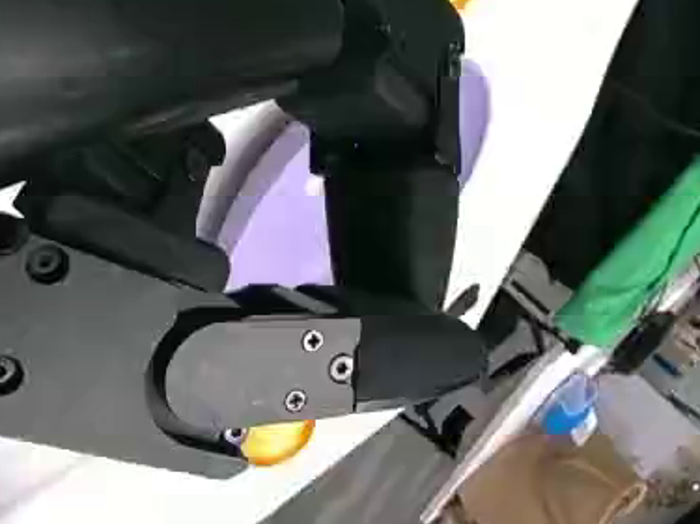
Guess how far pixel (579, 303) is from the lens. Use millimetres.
Somewhere near 948 mm.
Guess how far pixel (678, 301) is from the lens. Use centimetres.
The camera is 165.1 cm from pixel (678, 301).
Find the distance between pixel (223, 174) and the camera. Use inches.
12.9 in.
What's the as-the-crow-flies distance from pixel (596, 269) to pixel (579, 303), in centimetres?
Roughly 5.4 cm.
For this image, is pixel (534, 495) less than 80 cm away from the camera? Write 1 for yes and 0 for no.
0
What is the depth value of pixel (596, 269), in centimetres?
Roughly 91.8 cm from the viewpoint.
